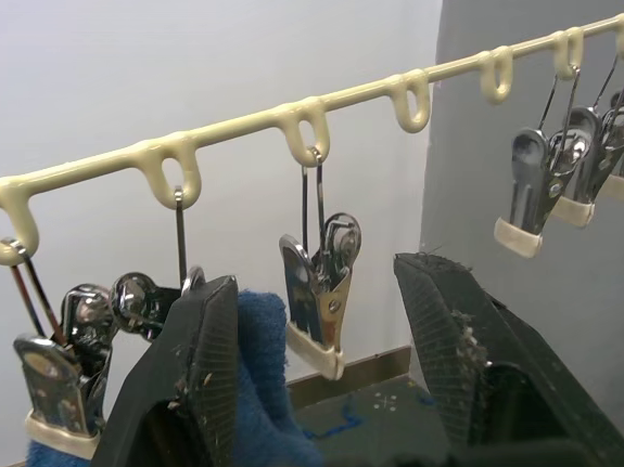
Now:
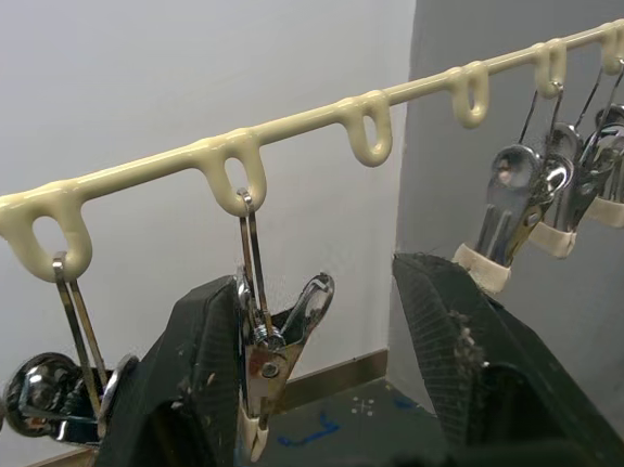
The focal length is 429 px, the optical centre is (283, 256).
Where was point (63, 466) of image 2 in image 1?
hidden
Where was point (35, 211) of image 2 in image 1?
moved
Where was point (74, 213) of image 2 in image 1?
moved
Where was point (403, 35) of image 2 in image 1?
[428, 33]
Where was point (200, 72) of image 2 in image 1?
[229, 72]
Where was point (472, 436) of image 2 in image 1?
on the gripper
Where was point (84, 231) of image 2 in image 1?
moved
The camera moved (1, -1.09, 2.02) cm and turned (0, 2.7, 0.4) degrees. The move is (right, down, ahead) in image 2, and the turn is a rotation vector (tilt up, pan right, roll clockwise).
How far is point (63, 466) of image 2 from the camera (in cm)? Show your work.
Match in image 1: hidden, so can't triangulate
Estimated depth: about 91.1 cm
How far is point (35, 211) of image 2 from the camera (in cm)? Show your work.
Match in image 1: it moved, so can't triangulate
Estimated depth: about 9.7 cm
